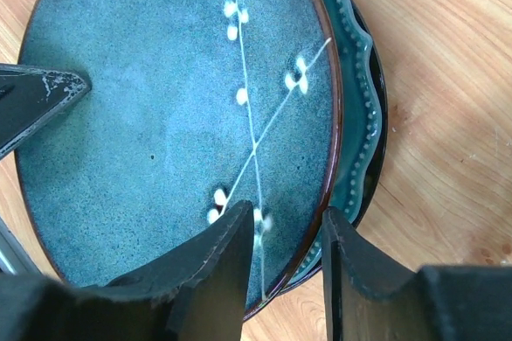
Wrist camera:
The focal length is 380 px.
Q1. What's the forward offset of the teal plate seen at <363, 112> from the fingertips along the tool axis? In inches, please.
A1. 1.5

Q2. Moving forward 0.81 inches along where it's aimed, does the hand stay short of the large dark blue-grey speckled plate seen at <201, 129>? Return a boolean.
A2. true

Q3. How far is the large dark blue-grey speckled plate seen at <201, 129> displaced sideways from the gripper fingers? In inches, please. Count right as positive.
A3. -1.7

